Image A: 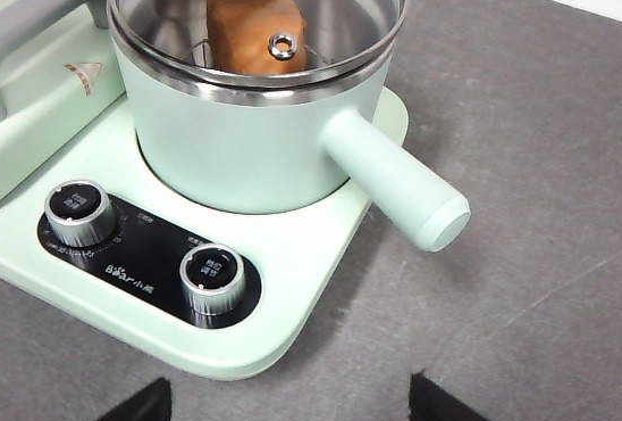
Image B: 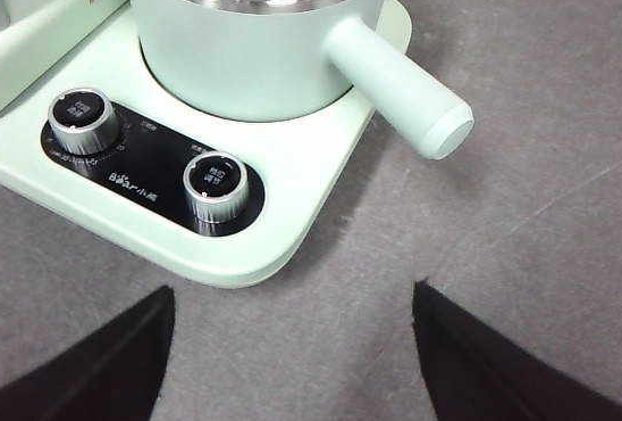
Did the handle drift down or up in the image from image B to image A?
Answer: down
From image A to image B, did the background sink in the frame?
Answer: no
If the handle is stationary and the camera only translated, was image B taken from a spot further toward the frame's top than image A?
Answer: no
